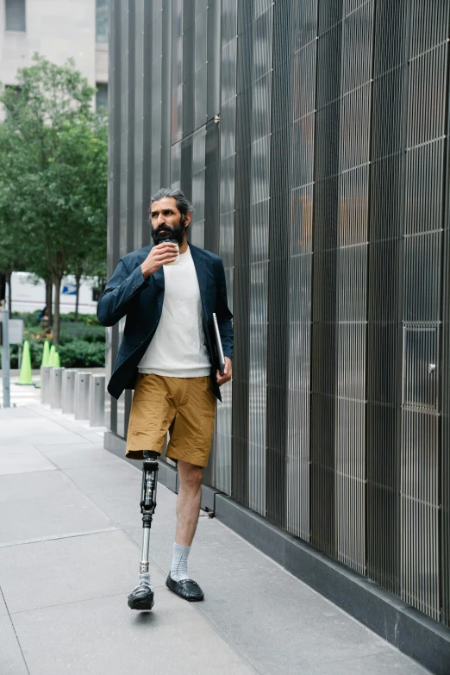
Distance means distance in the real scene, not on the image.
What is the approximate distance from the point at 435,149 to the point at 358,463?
5.21 ft

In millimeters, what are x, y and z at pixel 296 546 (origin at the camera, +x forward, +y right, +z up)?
(4676, 411, -1210)

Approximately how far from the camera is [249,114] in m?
5.62

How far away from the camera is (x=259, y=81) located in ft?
17.8

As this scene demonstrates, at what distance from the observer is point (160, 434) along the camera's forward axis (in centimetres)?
413

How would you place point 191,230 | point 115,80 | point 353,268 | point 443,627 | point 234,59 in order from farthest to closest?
point 115,80 > point 191,230 > point 234,59 > point 353,268 > point 443,627

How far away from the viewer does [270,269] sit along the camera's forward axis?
5246 millimetres

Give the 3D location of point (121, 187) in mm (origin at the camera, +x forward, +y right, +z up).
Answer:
(9555, -1226, 1770)

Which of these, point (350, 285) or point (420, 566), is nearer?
point (420, 566)

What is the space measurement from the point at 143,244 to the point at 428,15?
5158 millimetres

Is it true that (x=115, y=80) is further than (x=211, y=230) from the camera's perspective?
Yes

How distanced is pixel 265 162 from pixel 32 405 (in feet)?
36.7

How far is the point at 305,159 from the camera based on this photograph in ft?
15.5

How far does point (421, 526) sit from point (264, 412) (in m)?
1.93

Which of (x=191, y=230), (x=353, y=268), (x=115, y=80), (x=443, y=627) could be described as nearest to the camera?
(x=443, y=627)

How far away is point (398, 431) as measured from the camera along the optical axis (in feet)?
12.2

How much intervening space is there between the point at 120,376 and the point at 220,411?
6.94 feet

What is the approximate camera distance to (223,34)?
6113mm

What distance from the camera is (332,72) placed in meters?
4.39

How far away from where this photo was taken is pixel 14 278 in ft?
147

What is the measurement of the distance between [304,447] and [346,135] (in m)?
1.77

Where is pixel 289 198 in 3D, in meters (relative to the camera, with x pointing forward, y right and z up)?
(4.95, 0.39, 0.85)

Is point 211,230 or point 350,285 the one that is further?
point 211,230
